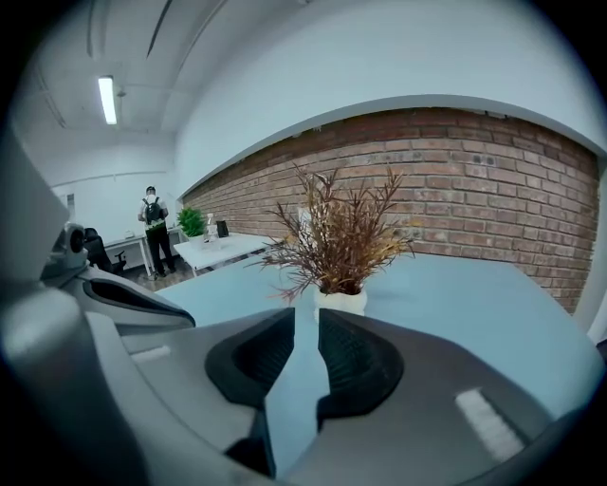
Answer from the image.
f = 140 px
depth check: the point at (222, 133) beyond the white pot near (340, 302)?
Yes.
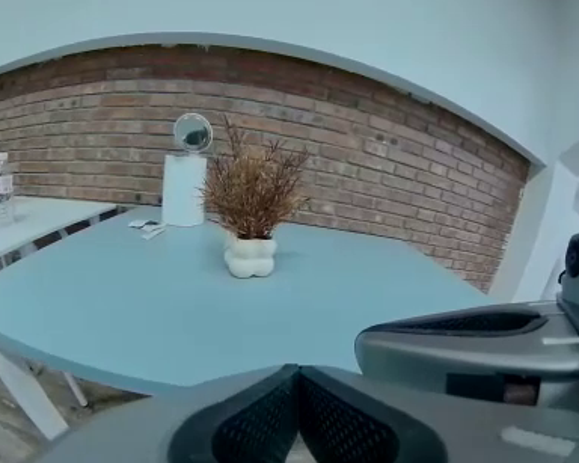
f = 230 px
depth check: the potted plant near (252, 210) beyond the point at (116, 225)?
No.
